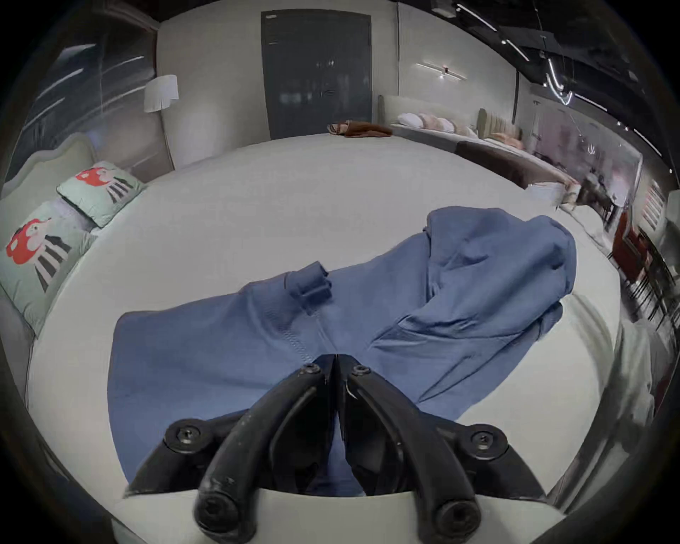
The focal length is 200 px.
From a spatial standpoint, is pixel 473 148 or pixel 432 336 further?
pixel 473 148

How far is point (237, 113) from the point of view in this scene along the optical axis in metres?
1.788

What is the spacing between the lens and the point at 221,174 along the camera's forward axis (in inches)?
19.54

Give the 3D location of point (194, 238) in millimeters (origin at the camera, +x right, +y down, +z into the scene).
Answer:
(-211, -48, 240)

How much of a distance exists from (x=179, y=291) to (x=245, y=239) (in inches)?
3.96

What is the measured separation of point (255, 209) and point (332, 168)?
9.15 inches

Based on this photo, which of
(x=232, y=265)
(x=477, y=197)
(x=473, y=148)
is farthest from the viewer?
(x=473, y=148)

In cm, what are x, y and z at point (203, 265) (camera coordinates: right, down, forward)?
(-15.6, -0.7, 19.6)

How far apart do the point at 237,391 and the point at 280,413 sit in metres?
0.075

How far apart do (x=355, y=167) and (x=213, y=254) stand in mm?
362

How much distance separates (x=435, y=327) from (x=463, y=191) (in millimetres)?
347

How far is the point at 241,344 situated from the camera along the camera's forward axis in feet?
0.421

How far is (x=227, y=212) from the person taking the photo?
29.0 cm

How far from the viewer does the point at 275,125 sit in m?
2.099

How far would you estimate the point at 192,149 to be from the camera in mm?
1795

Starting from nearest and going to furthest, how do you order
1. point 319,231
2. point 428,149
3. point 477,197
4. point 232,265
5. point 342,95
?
point 232,265, point 319,231, point 477,197, point 428,149, point 342,95

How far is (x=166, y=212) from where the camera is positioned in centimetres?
33.8

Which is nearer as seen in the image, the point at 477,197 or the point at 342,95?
the point at 477,197

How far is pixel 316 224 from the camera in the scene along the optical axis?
0.244 meters

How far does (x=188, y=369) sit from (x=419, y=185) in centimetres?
43.0

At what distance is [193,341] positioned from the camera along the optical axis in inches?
4.89

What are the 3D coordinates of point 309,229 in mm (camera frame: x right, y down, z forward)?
(-38, -51, 236)
